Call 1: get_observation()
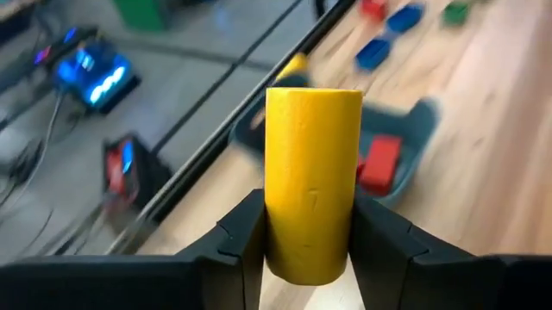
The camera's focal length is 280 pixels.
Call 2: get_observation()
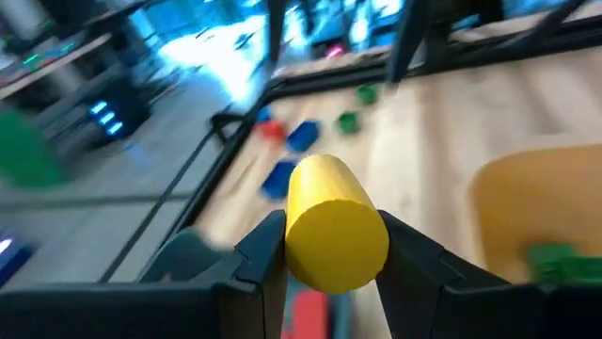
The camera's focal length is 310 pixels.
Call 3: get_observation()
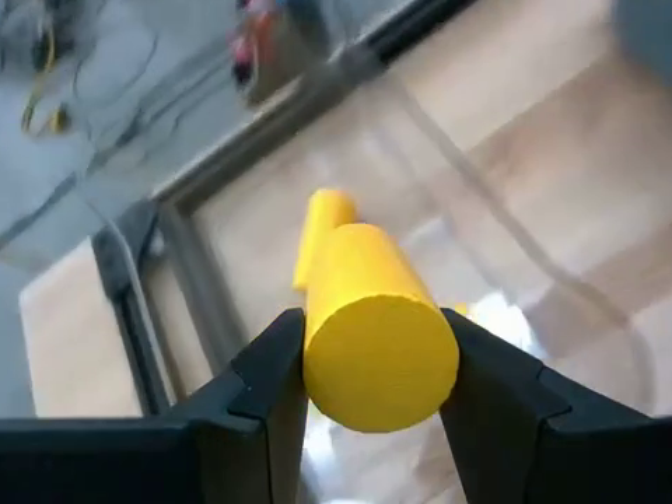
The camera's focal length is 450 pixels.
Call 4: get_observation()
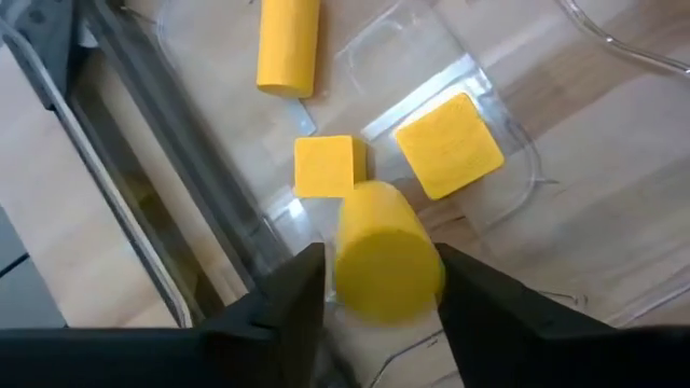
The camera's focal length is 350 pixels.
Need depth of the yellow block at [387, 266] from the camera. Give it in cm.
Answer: 8.4 centimeters
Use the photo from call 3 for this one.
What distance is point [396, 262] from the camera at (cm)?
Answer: 11.0 centimeters
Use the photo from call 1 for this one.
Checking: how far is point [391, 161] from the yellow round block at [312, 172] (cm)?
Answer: 25.3 centimeters
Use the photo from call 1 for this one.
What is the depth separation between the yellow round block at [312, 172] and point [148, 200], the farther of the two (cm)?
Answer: 104.7 centimeters
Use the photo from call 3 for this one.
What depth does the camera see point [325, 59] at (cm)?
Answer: 32.4 centimeters
